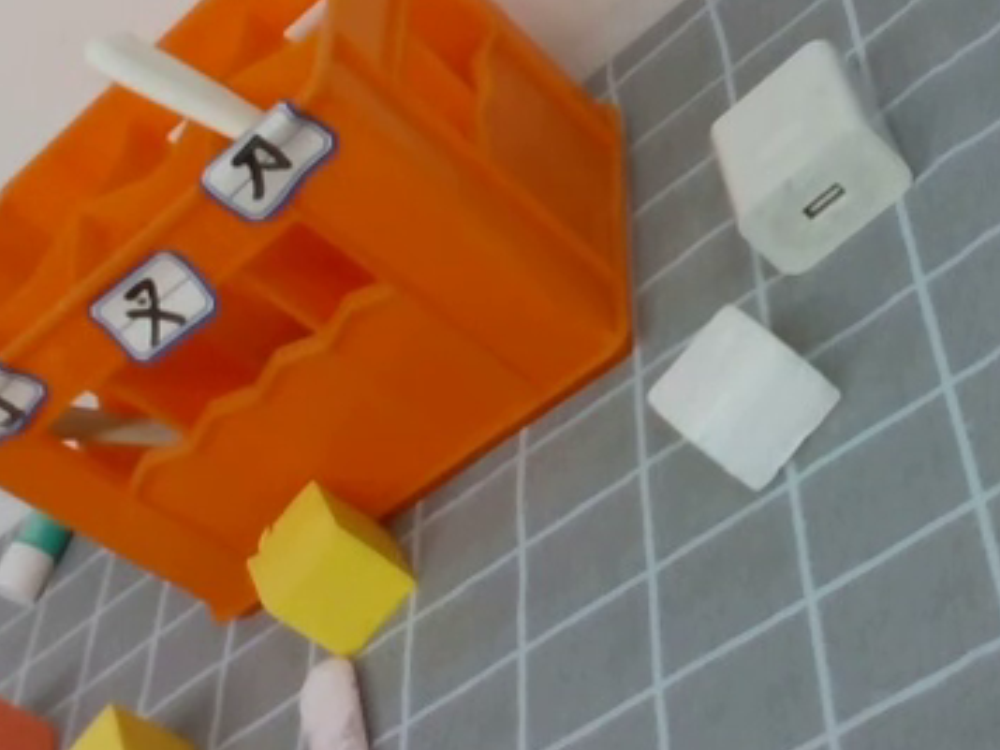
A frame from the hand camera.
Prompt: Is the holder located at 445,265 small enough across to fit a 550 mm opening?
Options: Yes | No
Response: Yes

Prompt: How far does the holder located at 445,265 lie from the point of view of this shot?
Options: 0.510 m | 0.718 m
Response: 0.510 m

